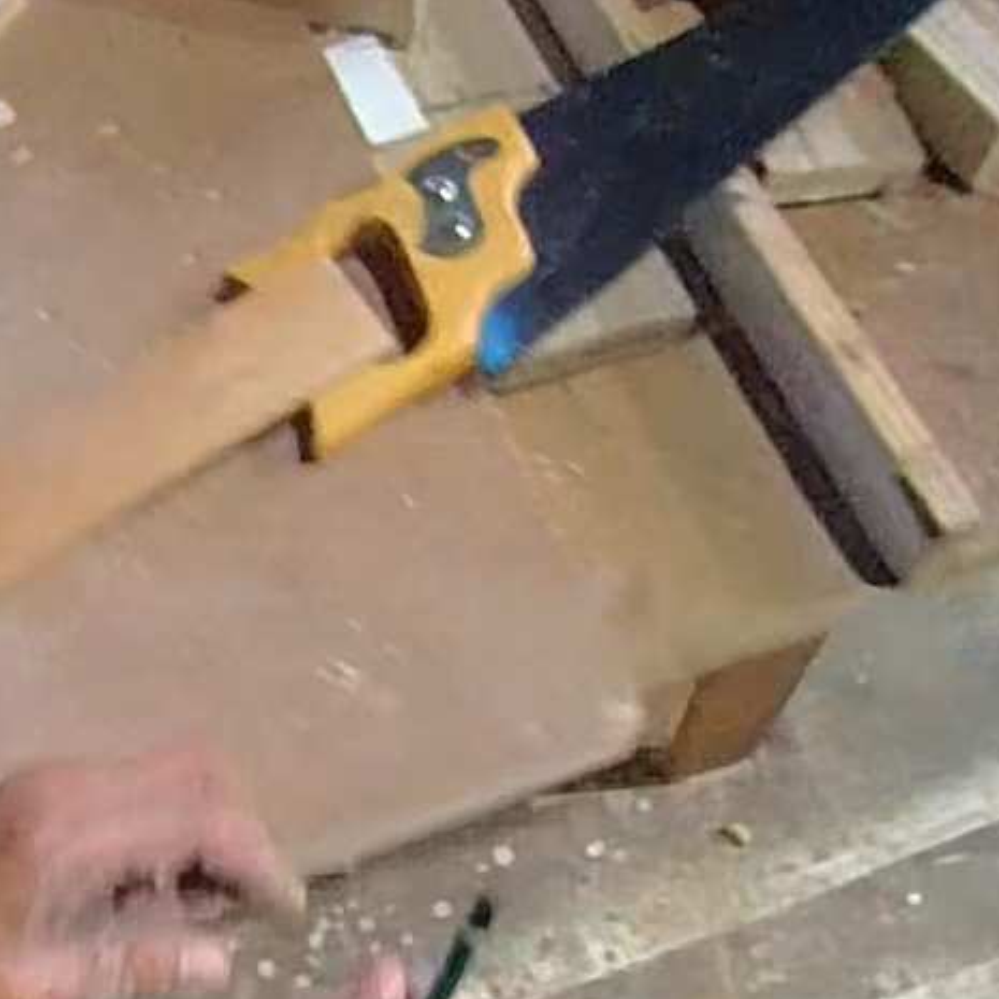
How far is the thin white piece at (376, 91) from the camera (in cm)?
55.5
